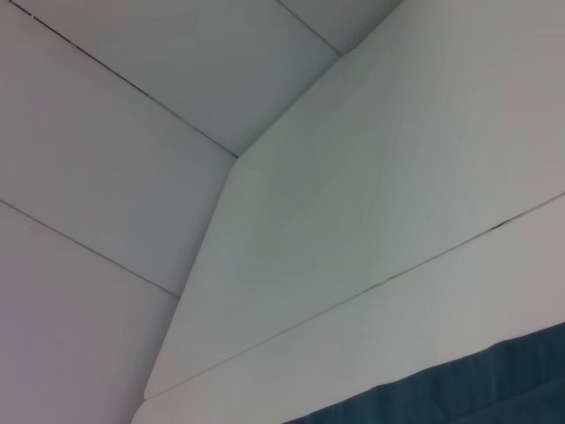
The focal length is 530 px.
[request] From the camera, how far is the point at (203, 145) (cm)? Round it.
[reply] 121 cm
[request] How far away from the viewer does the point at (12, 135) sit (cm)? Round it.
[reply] 97 cm
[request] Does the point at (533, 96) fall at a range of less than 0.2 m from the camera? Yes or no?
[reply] no
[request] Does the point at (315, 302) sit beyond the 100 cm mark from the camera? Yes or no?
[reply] no
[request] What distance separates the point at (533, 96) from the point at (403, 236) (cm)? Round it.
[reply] 16 cm
